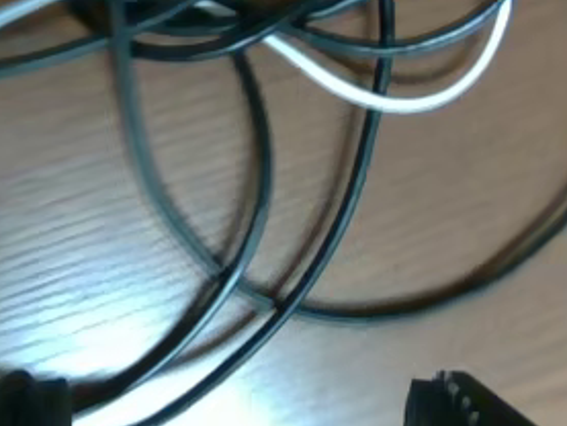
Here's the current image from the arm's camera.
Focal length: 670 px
pixel 41,177 camera distance (cm) = 18.8
pixel 232,117 camera distance (cm) = 20.2
pixel 234,195 camera distance (cm) = 20.8
pixel 324,80 camera distance (cm) = 20.1
pixel 537,236 camera distance (cm) = 24.8
